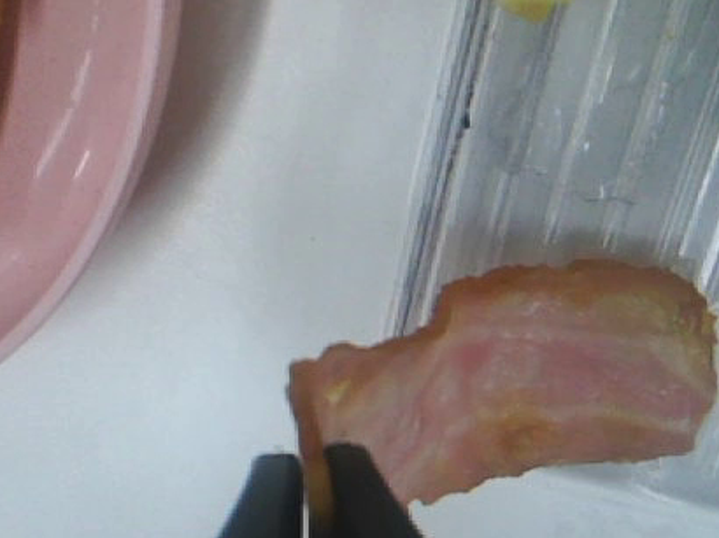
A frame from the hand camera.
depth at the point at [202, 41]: 6.8 in
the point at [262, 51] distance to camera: 6.8 in
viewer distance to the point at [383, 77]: 6.8 in
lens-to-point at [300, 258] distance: 7.3 in
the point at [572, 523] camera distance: 7.7 in
